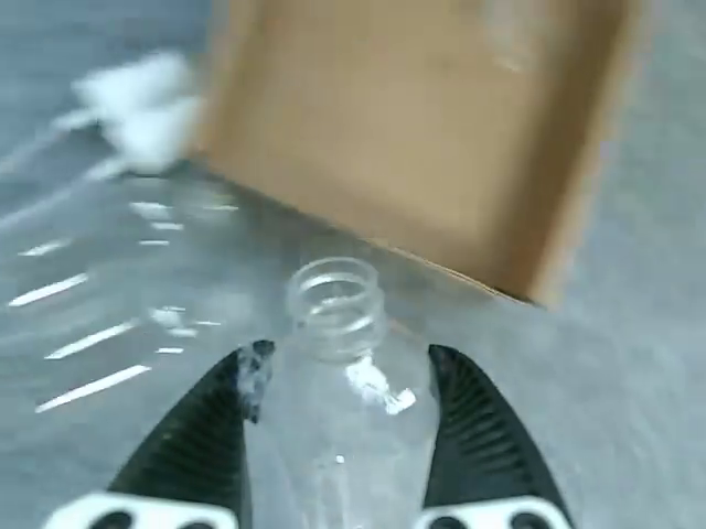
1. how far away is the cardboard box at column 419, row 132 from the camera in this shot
23.3 centimeters
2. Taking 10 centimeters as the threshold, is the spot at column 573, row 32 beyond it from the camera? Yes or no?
yes
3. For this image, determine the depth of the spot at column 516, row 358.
23.8 centimeters
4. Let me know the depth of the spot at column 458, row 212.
23.5 centimeters
